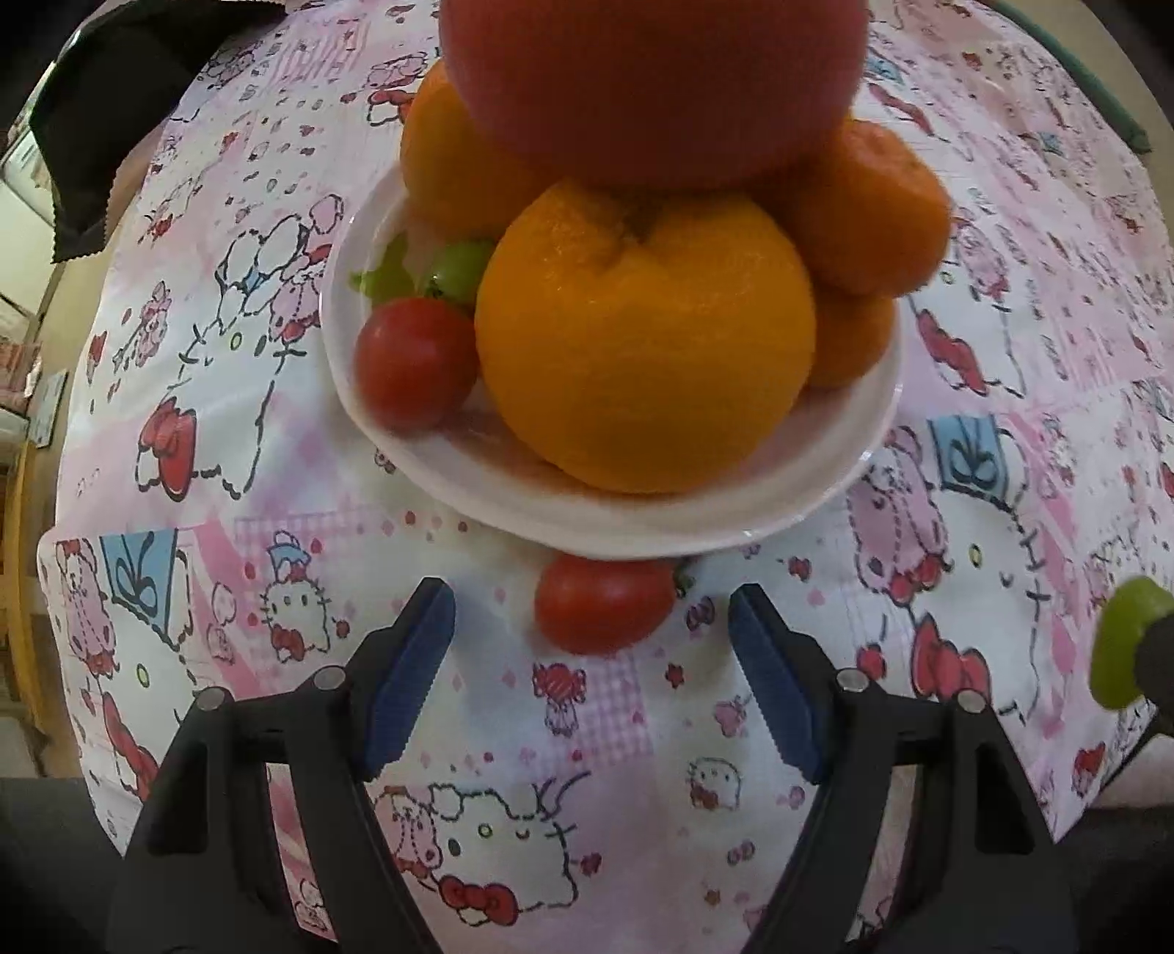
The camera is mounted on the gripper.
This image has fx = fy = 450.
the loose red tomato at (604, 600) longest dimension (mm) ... 34
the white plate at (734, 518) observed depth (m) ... 0.105
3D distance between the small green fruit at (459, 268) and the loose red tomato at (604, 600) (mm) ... 97
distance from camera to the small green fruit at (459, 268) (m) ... 0.116
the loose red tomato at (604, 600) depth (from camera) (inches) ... 4.0
